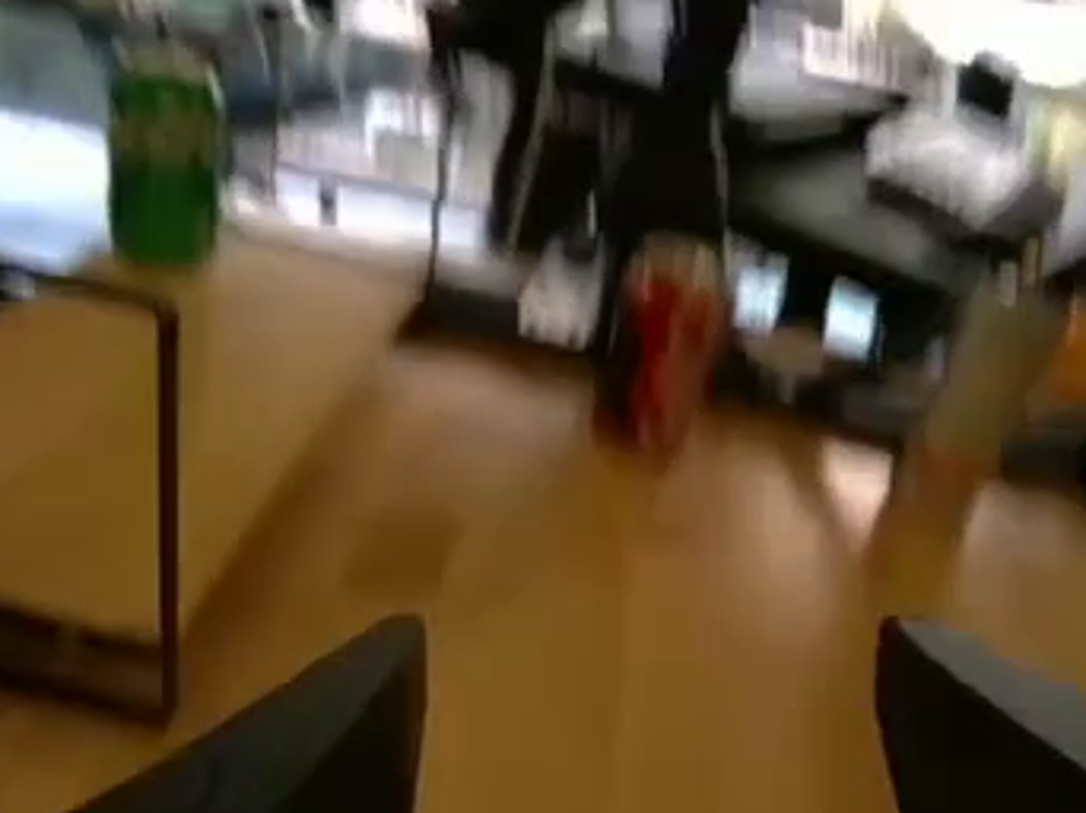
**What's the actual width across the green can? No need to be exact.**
65 millimetres

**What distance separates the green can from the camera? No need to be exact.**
594 millimetres

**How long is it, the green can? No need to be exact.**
130 millimetres

